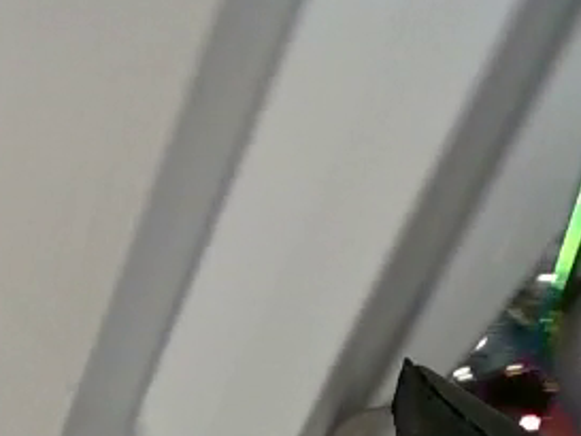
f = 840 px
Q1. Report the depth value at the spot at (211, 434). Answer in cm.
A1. 29.2

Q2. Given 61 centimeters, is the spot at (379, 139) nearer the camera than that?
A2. Yes.

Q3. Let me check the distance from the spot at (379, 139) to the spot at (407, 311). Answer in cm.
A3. 5.1

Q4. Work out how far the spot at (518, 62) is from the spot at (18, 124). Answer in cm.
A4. 21.2

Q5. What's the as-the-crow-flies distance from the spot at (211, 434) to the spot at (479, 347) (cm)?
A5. 11.1

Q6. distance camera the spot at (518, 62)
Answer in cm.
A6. 22.6

